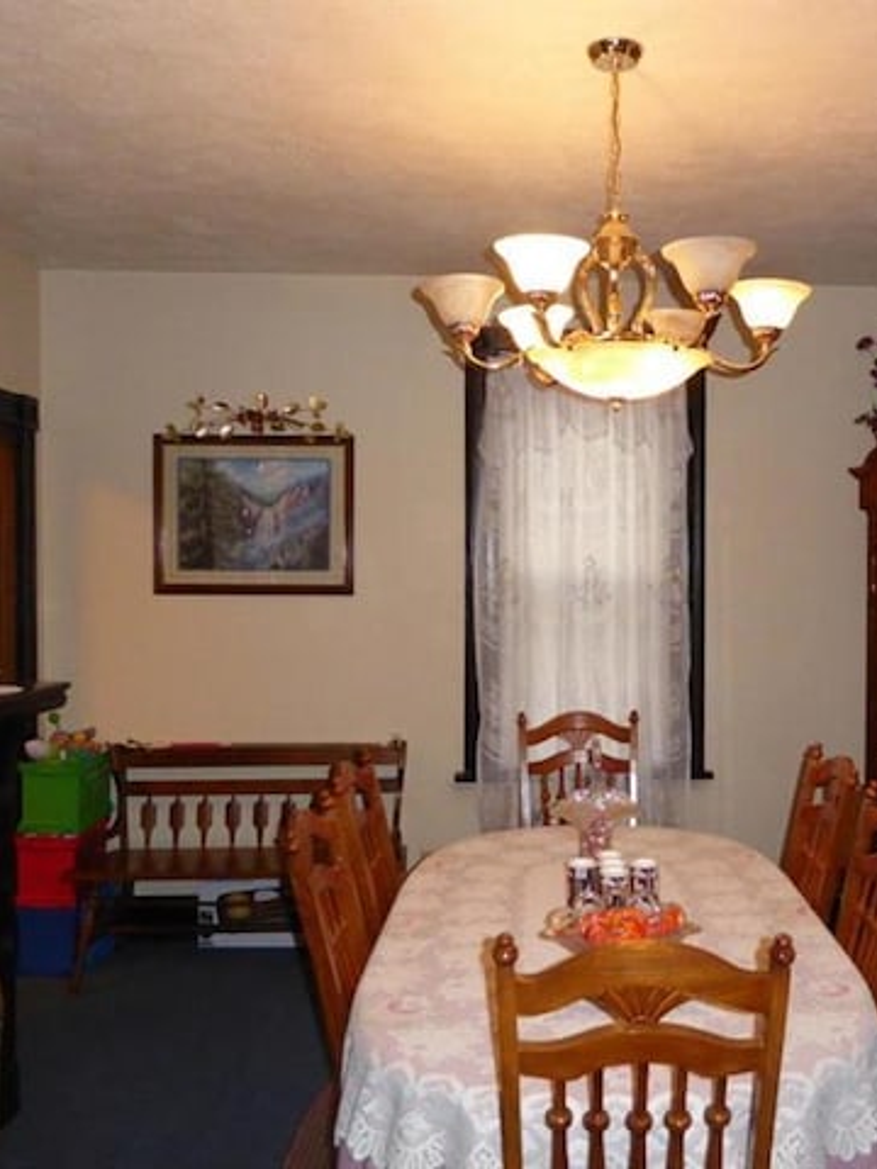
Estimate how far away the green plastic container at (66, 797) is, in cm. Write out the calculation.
Edges: (20, 795), (112, 795)
Real span ≈ 32.2 cm
Span in pixels = 112 - 20 = 92 px
Focal length ≈ 1130 px
Distance = focal length * real span / span in pixels = 1130 * 32.2 / 92 = 395.5 cm
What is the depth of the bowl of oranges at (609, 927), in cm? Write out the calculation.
Edges: (542, 934), (695, 924)
Real span ≈ 29.7 cm
Span in pixels = sqrt((695 - 542)^2 + (934 - 924)^2) = 153 px
Distance = focal length * real span / span in pixels = 1130 * 29.7 / 153 = 219.4 cm
